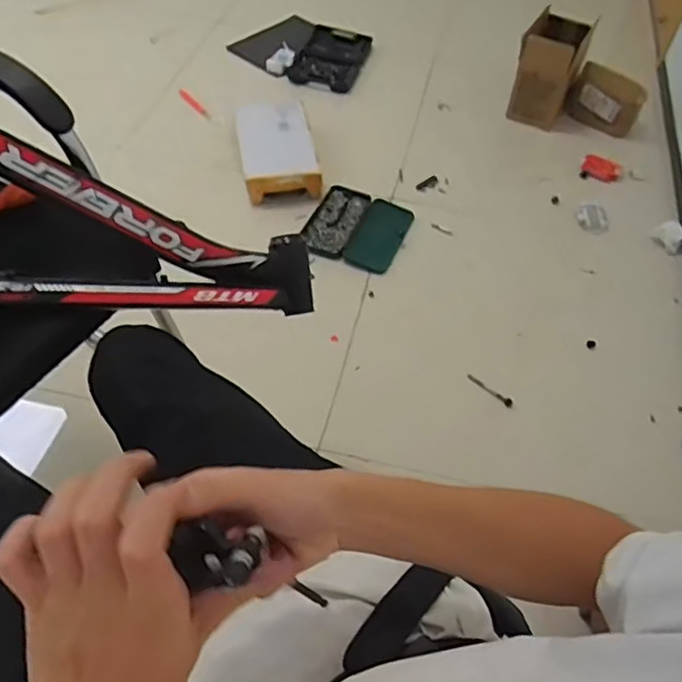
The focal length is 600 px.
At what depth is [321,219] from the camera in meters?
1.55

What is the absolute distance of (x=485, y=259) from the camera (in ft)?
4.81

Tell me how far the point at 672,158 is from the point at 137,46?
1684 millimetres

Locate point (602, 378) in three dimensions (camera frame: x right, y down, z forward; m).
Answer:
(0.581, 0.083, 1.296)

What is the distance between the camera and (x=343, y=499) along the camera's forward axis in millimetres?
380

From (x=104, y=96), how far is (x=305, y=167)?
79.7cm

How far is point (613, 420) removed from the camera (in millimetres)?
1234

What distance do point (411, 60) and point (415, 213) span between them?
72.4 cm

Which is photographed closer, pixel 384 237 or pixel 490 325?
pixel 490 325

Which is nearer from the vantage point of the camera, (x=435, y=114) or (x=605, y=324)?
(x=605, y=324)

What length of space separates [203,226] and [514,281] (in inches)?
32.33

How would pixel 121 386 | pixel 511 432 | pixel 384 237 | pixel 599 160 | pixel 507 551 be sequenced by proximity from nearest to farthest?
pixel 507 551, pixel 121 386, pixel 511 432, pixel 384 237, pixel 599 160

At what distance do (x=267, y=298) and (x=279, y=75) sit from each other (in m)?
1.32

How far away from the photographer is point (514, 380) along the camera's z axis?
128.7 cm

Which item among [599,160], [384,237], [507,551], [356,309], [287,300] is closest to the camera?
[507,551]

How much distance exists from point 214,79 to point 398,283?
948mm

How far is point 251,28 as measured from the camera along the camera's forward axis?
2098 mm

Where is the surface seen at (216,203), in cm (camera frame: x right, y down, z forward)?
(-33.2, -36.7, 165.0)

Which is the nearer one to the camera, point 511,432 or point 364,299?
point 511,432

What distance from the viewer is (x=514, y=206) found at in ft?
5.17

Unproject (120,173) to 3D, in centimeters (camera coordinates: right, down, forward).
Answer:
(-64.1, -48.7, 181.2)

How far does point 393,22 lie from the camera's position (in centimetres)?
219.5

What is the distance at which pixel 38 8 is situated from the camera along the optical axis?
2.21 m
